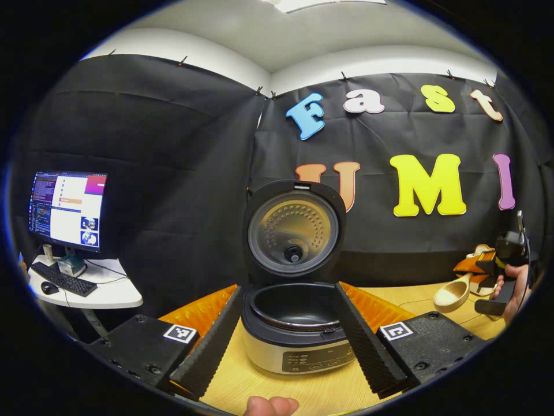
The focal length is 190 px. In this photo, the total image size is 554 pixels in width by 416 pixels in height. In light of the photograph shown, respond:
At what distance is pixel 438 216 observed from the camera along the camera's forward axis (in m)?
0.489

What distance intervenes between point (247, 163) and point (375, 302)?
3.346 feet

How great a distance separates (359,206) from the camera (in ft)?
2.278

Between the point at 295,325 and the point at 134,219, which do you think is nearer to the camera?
the point at 295,325

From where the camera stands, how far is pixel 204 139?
0.836 metres

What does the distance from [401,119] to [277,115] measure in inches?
29.49

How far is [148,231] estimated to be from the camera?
676 millimetres

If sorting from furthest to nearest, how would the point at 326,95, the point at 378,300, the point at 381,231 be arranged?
the point at 326,95, the point at 381,231, the point at 378,300

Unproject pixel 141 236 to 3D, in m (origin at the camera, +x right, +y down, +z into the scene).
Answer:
(-0.618, 0.142, 0.650)

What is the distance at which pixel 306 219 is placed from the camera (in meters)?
0.368

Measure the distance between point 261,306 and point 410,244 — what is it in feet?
1.965

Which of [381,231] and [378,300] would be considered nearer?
[378,300]

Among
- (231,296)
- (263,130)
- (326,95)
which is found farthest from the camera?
(263,130)

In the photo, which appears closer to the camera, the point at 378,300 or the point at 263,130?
the point at 378,300

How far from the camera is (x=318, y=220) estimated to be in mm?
370

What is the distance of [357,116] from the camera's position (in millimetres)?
736

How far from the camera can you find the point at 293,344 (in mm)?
166

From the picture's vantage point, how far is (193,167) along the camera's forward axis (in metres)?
0.817

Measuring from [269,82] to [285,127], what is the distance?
3.848ft

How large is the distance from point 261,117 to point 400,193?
38.77 inches

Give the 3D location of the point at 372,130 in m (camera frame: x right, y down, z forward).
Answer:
(0.430, -0.408, 0.685)

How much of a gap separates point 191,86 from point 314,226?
3.316 ft

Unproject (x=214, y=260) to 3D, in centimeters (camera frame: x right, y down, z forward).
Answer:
(-31.5, 29.6, 84.0)
